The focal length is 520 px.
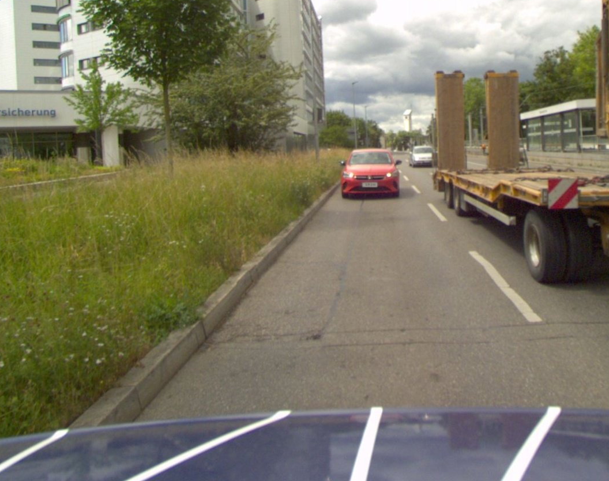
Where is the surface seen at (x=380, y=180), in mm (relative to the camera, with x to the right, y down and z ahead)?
(2284, -1732, 15094)

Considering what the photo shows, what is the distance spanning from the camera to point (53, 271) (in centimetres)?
566

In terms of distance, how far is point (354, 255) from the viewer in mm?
8174

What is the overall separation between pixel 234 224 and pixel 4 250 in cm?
302

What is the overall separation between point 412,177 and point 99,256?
1931 centimetres

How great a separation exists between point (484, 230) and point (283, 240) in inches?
147

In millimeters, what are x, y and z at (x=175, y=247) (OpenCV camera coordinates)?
(-1514, 41, 6810)

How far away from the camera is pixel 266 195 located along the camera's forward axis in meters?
10.8

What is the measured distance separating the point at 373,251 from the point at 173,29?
7164 mm

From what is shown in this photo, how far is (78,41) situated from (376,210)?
45.7 m

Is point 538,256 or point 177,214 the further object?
point 177,214

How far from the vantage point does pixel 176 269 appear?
5720 millimetres

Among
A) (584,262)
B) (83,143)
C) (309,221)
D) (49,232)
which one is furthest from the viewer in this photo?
(83,143)

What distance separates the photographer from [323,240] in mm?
9427

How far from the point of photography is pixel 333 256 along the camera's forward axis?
27.3 feet

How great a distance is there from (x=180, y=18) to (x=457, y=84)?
23.3 ft

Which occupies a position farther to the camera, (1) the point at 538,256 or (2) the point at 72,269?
(2) the point at 72,269

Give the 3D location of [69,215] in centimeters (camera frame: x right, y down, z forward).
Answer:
(-300, -38, 743)

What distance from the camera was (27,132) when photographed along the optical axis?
4414 cm

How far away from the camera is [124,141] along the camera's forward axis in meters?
44.5

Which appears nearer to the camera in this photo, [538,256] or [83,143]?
[538,256]

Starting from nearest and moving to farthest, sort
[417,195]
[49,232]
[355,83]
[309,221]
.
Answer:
[49,232] → [309,221] → [417,195] → [355,83]

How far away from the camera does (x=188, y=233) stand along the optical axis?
7.40 m
